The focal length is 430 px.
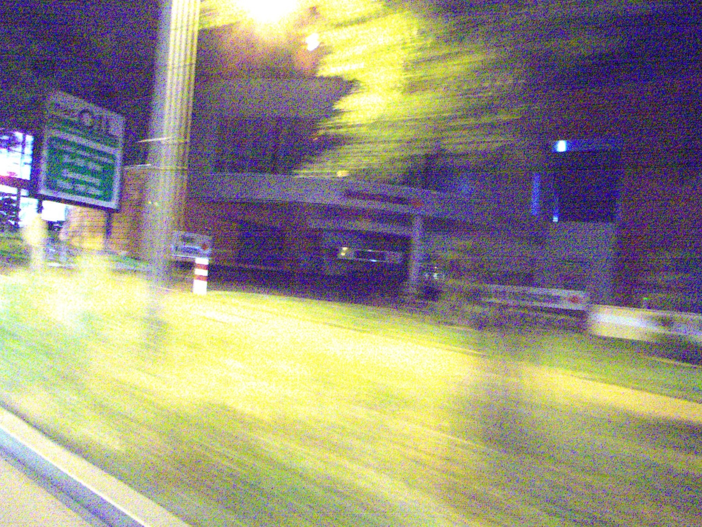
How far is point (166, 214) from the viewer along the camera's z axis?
15.9 feet

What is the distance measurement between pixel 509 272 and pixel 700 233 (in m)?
37.8

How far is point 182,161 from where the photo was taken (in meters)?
27.3

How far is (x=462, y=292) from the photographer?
10.7 meters

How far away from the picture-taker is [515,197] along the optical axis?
111 inches

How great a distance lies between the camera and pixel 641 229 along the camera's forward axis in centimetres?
3302

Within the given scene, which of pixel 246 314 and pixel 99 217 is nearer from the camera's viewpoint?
pixel 246 314

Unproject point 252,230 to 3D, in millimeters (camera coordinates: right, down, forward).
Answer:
(-7203, -2324, 32110)

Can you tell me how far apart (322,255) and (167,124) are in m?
35.9

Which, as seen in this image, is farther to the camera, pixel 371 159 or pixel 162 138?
pixel 162 138

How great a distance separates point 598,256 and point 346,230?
20642 mm

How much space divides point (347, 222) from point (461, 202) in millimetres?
12525

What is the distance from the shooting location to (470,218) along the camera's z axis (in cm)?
2671

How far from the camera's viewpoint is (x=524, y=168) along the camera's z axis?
9.34 ft

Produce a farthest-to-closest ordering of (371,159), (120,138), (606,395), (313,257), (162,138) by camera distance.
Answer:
(313,257) → (120,138) → (606,395) → (162,138) → (371,159)

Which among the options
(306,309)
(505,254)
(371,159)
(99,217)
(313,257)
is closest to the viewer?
(505,254)

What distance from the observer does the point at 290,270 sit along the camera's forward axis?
36388 mm

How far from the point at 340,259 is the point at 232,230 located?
12713mm

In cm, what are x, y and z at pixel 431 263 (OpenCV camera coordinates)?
(766, -2, 4082)

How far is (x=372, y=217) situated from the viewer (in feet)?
108

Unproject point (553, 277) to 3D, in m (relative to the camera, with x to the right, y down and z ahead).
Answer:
(16.95, 1.17, 35.90)

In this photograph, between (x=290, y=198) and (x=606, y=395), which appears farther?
(x=290, y=198)

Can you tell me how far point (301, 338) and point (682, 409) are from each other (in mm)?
5785
